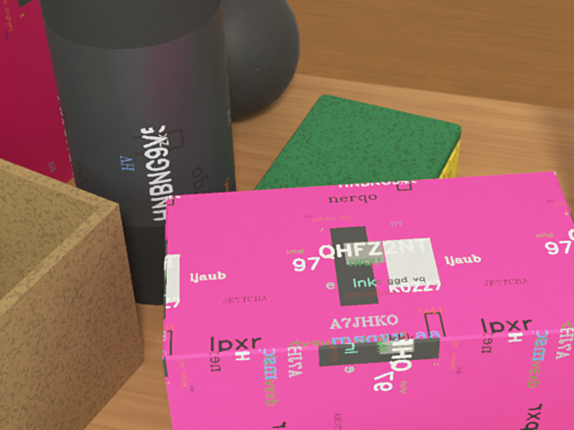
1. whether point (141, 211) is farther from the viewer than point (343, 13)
no
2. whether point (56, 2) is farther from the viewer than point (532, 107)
no
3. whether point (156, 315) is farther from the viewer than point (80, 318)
yes
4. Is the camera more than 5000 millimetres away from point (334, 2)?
no
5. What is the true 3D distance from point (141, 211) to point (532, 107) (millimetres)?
209
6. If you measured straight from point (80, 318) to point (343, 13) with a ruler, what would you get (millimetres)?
1693
